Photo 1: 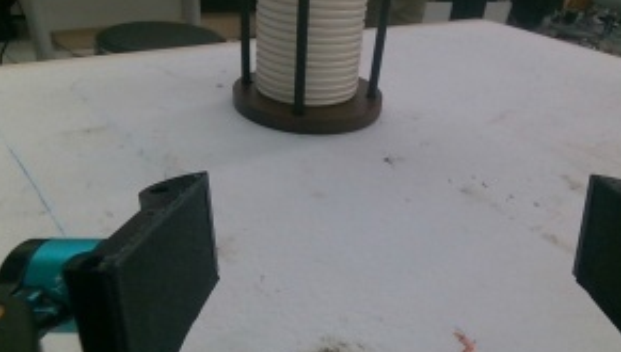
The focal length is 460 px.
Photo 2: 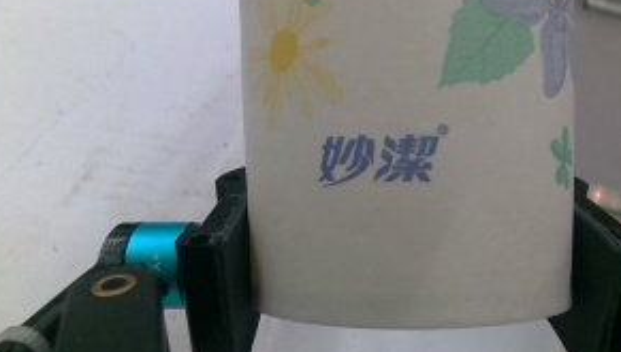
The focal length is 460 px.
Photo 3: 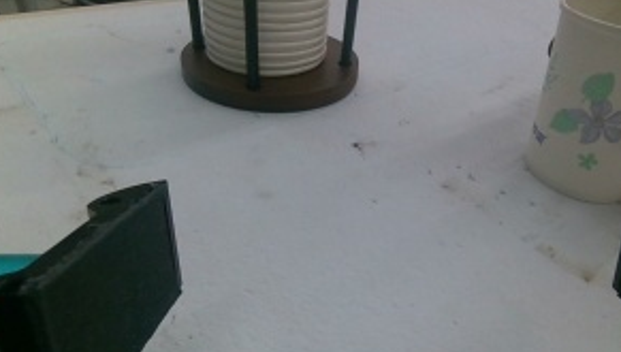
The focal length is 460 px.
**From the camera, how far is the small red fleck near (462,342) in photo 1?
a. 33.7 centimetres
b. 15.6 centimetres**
b

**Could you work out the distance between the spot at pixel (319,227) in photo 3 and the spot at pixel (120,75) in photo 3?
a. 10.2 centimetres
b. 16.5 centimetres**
b

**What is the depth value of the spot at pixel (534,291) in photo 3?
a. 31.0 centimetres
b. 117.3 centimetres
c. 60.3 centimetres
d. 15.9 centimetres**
d

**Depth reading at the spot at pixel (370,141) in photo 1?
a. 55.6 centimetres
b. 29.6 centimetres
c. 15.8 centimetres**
b

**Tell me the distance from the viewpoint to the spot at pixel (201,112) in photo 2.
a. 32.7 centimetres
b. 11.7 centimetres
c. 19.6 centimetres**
a

